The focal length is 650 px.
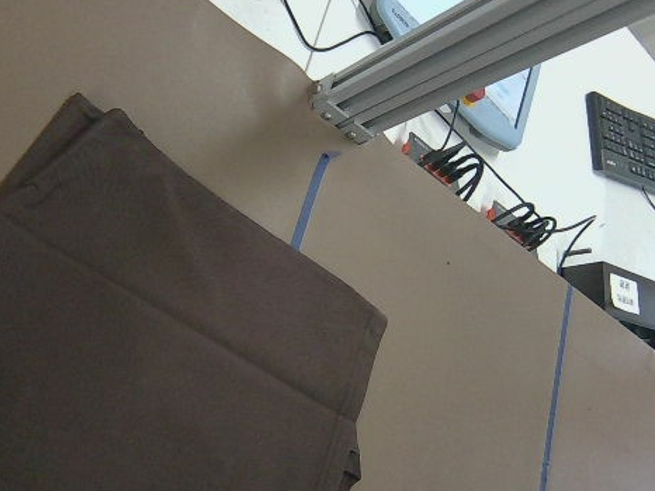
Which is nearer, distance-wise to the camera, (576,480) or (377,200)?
(377,200)

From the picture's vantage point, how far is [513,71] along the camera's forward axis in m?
0.497

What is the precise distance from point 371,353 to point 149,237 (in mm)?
235

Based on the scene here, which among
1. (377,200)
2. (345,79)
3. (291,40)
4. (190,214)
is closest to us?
(190,214)

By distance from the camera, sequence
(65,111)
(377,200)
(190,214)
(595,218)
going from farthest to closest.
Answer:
(595,218) > (377,200) > (190,214) > (65,111)

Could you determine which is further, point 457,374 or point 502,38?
point 457,374

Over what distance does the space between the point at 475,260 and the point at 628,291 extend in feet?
1.331

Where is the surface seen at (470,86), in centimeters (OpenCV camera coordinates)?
(11.2, -12.5, 52.5)

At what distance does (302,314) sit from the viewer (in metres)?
0.555

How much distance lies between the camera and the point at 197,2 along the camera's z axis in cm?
54.1

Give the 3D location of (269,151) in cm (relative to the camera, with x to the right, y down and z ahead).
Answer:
(-5.0, -8.1, 56.3)

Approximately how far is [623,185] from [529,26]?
840mm

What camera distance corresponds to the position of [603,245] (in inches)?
43.73

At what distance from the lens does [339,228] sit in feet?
1.968

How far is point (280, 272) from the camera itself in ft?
1.798

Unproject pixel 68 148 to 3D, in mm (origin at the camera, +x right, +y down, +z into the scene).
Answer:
(-181, -68, 446)

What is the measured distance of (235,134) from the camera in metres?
0.543

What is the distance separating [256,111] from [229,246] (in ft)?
0.408

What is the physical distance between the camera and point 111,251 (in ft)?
1.487

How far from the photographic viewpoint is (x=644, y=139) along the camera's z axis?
1.256 metres

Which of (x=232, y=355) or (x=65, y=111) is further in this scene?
(x=232, y=355)

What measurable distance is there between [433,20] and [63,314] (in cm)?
34.4

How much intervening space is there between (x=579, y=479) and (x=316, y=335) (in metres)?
0.421
